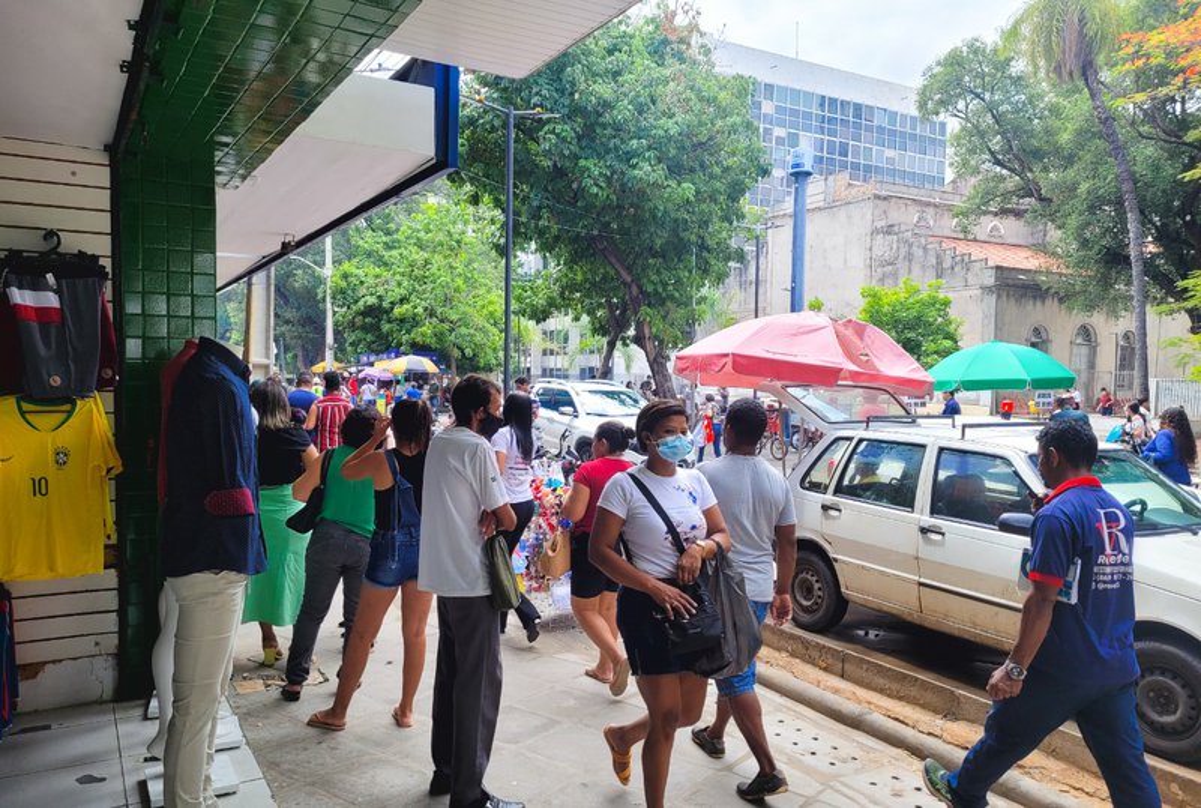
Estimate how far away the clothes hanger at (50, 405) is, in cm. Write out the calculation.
Endpoints: (17, 402), (77, 405)
Physical size ≈ 26.9 cm
Size in the image = √((77 - 17)² + (405 - 402)²) = 60 px
Focal length ≈ 840 px
Distance from the camera = focal length × physical size / size in the image = 840 × 26.9 / 60 = 376.6 cm
